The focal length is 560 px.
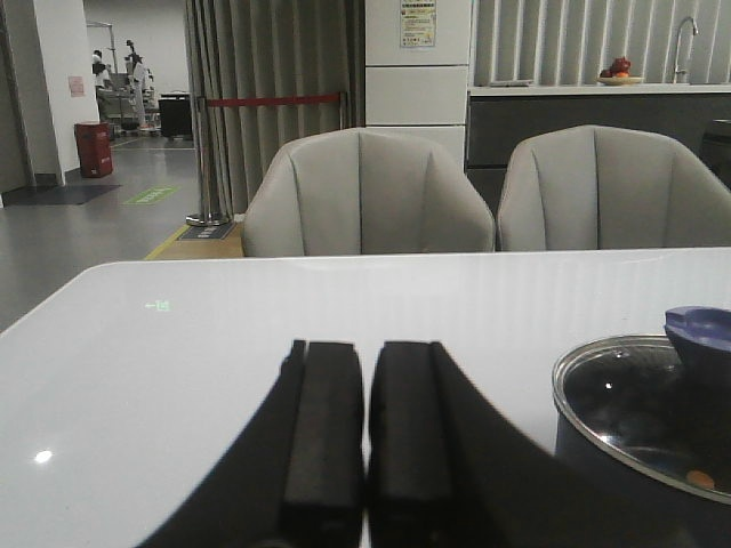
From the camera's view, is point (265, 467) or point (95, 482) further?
point (95, 482)

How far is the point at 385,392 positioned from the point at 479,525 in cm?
3.4

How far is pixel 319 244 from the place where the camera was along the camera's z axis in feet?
3.71

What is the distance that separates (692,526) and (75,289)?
2.225ft

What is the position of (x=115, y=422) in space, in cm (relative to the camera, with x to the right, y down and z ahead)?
(-20.7, 14.4, 46.7)

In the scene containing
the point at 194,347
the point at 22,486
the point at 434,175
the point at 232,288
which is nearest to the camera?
the point at 22,486

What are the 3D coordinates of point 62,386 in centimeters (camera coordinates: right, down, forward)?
(-27.9, 12.7, 51.9)

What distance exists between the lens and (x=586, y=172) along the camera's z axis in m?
1.19

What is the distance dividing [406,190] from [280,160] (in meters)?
0.26

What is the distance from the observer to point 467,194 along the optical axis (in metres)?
1.10

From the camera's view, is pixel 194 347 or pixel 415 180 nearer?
pixel 194 347

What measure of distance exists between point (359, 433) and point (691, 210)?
121.7 cm

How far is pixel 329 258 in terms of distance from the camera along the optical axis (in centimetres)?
87.0

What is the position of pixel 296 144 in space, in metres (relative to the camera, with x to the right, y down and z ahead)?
(-0.143, -0.212, 1.142)

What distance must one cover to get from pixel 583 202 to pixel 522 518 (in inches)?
47.56

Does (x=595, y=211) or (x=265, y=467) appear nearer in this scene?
(x=265, y=467)

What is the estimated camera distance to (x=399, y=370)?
4.19 inches

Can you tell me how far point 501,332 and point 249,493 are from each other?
578 mm

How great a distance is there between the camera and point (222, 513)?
0.07 meters

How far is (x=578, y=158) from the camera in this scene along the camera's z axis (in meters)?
1.19

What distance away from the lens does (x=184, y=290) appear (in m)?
0.73

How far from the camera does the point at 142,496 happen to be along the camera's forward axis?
0.39 meters

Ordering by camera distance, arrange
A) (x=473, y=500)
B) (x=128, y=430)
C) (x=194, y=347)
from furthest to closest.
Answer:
(x=194, y=347) → (x=128, y=430) → (x=473, y=500)
